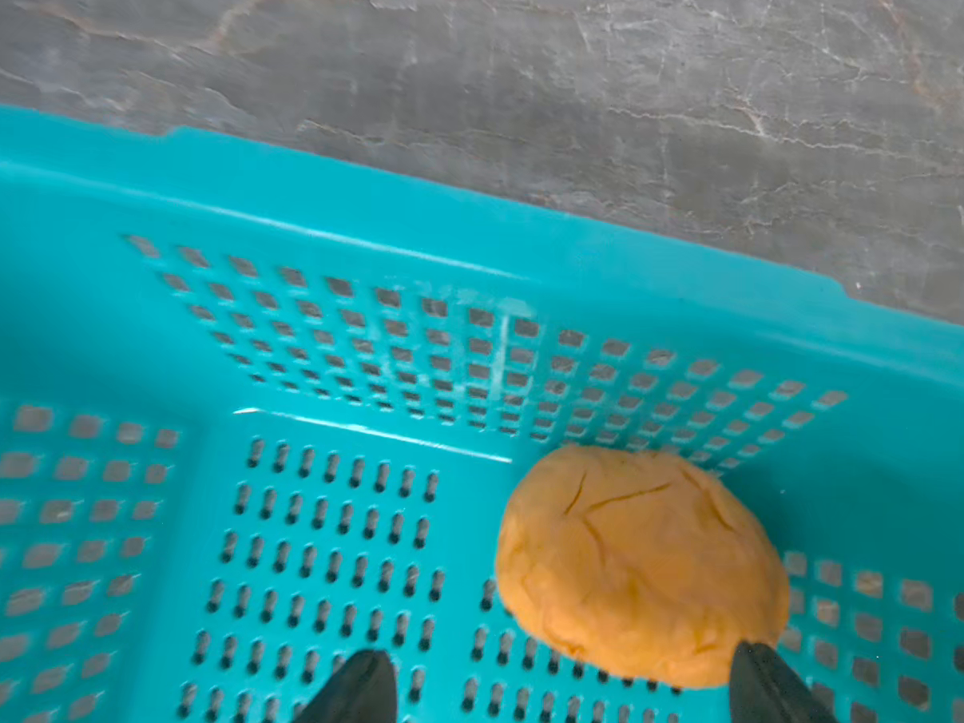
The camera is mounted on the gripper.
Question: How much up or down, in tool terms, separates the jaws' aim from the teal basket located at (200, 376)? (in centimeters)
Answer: up: 0.9

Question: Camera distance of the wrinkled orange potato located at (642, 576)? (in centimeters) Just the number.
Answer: 15.0

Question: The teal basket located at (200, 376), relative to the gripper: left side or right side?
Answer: left

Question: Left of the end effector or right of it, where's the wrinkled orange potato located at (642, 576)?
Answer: right

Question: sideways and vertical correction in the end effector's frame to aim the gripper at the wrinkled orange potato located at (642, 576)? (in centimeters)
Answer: right: 2.2, down: 2.8

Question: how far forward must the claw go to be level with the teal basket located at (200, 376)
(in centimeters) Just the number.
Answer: 8.7

